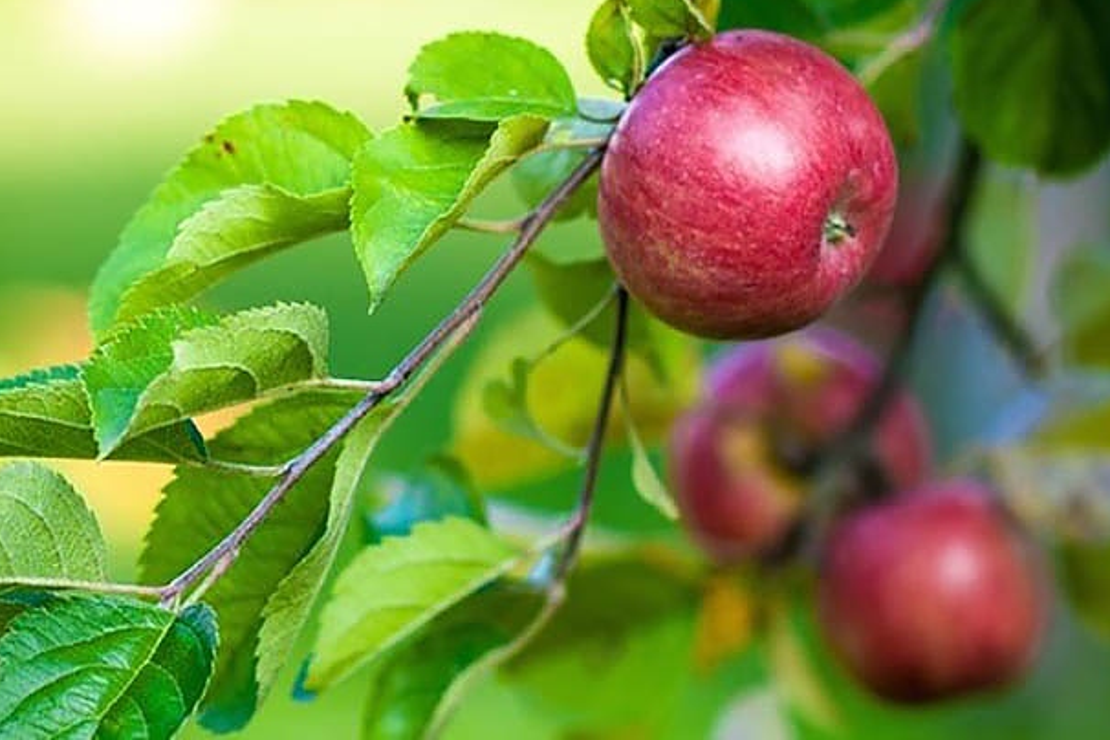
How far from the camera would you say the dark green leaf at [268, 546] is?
81.6 cm.
